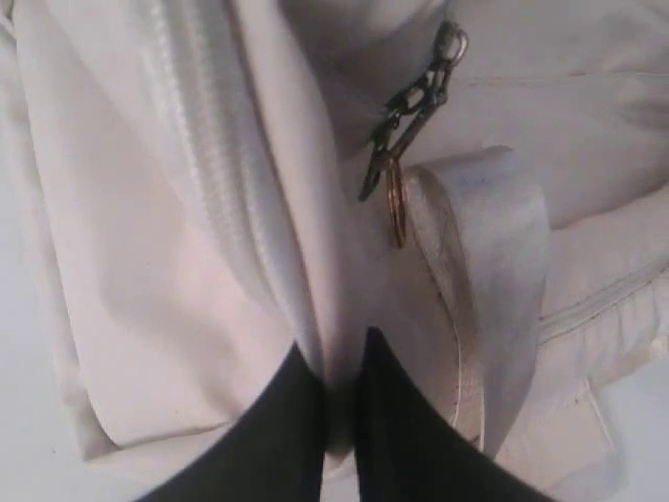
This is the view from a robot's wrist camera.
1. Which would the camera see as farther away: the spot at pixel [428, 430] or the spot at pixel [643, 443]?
spot at pixel [643, 443]
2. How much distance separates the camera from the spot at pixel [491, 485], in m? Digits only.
0.062
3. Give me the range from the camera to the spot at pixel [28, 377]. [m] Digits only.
0.210
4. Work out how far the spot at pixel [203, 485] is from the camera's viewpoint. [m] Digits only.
0.061
